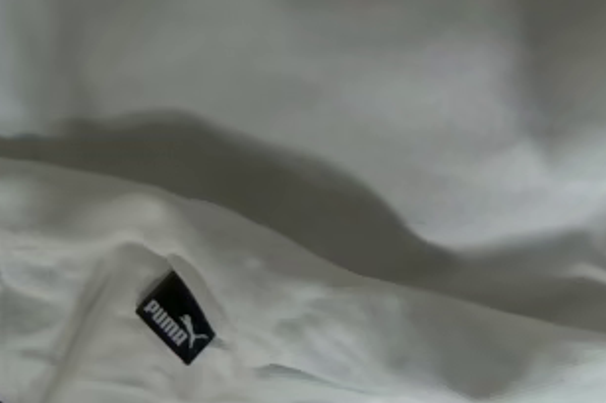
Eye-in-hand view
I need the fabric at (534, 71) at the small black label. Do I move it left or right in the picture?
left
If you start at the small black label and move toward the fabric at (534, 71) in the picture, do you go down or up?
up
